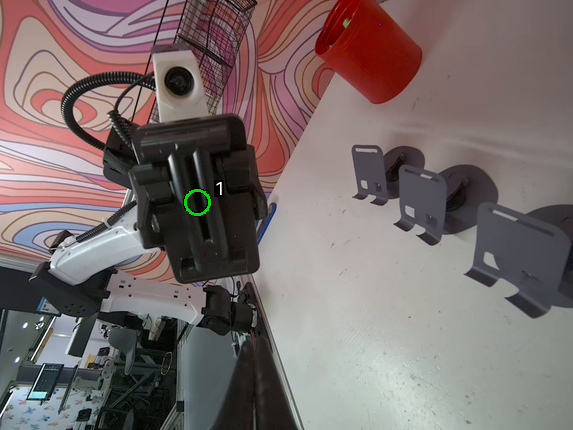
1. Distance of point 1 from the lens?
approx. 15.3 centimetres
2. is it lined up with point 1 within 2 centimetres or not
no
